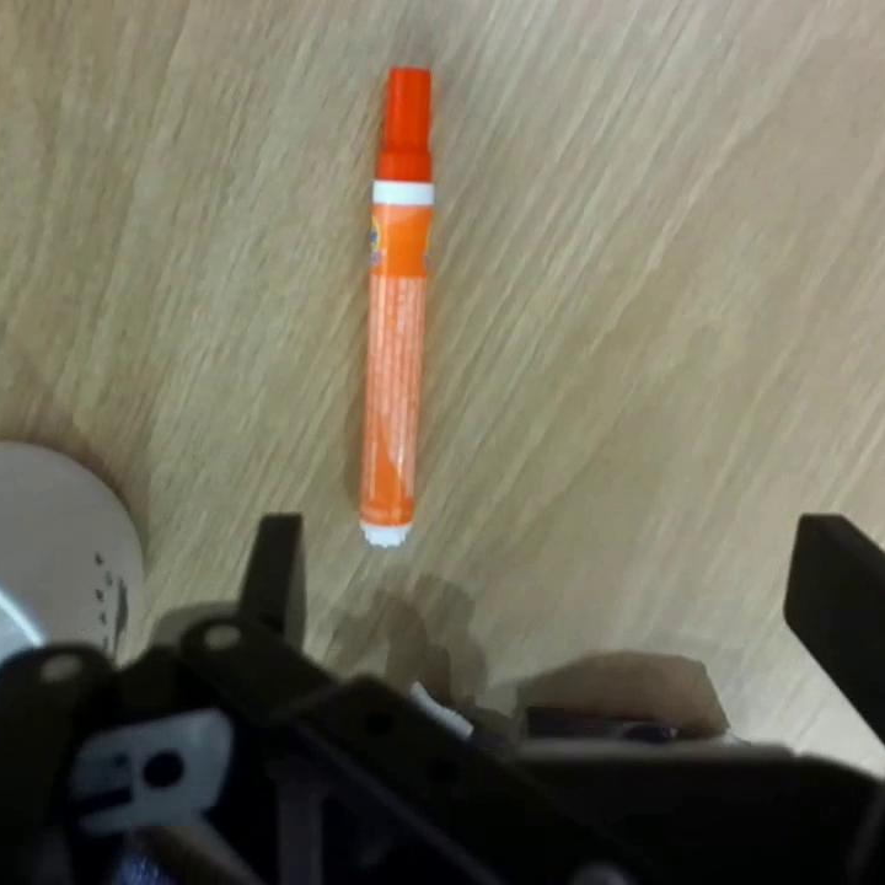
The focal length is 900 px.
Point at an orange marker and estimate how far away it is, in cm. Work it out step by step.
Position in the image: (402, 182)
Opposite edges: (388, 546), (408, 68)
Size in the image = sqrt((408 - 388)^2 + (546 - 68)^2) = 478 px
Physical size: about 13.3 cm
Depth = focal length * physical size / size in the image = 900 * 13.3 / 478 = 25.0 cm
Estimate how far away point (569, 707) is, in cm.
29.6
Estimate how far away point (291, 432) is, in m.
0.270
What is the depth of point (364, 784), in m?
0.083
